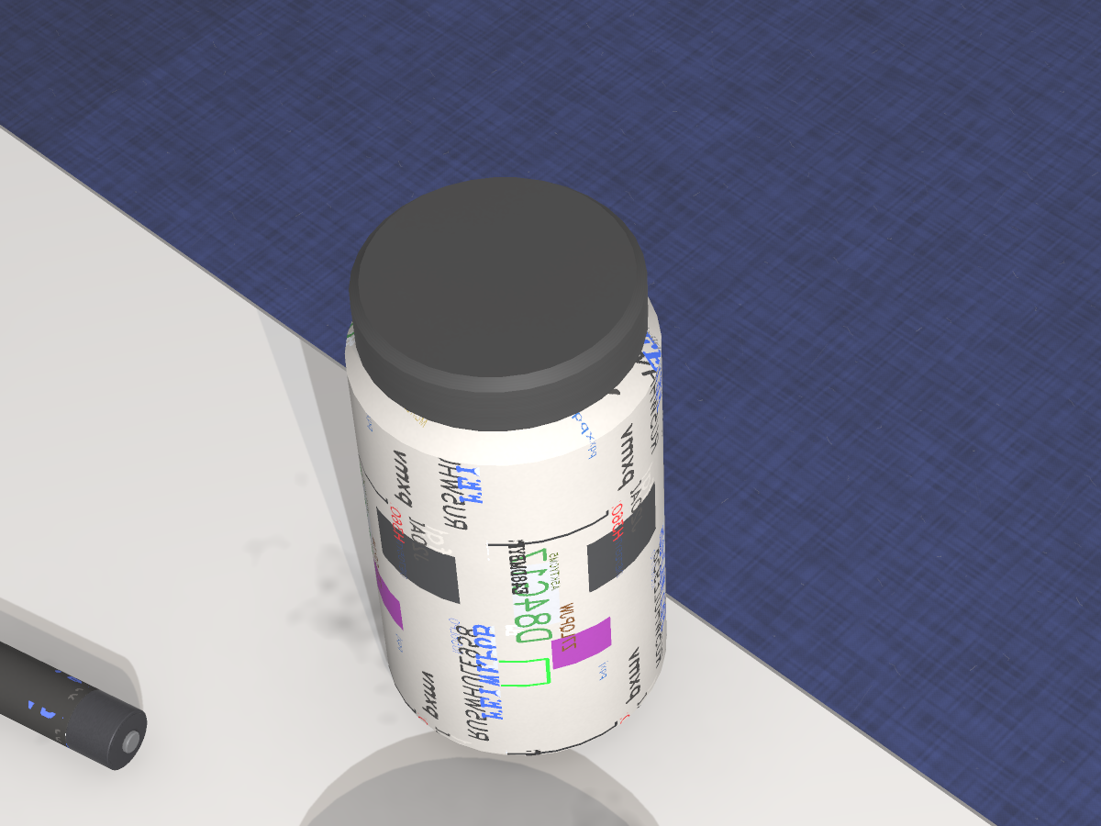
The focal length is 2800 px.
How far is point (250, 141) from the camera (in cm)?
203.3
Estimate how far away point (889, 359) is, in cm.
186.6
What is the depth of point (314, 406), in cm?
67.9
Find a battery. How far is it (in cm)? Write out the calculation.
Pixel: (69, 709)
Edge pixels: (48, 738), (77, 679)
Apparent span = sqrt((77 - 48)**2 + (738 - 679)**2) = 66 px
Physical span ~ 1.4 cm
Distance = focal length * physical span / apparent span = 2800 * 1.4 / 66 = 59.4 cm
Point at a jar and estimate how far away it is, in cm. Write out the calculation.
Pixel: (512, 462)
Edge pixels: (361, 468), (662, 463)
Apparent span = sqrt((662 - 361)**2 + (468 - 463)**2) = 301 px
Physical span ~ 6.1 cm
Distance = focal length * physical span / apparent span = 2800 * 6.1 / 301 = 56.7 cm
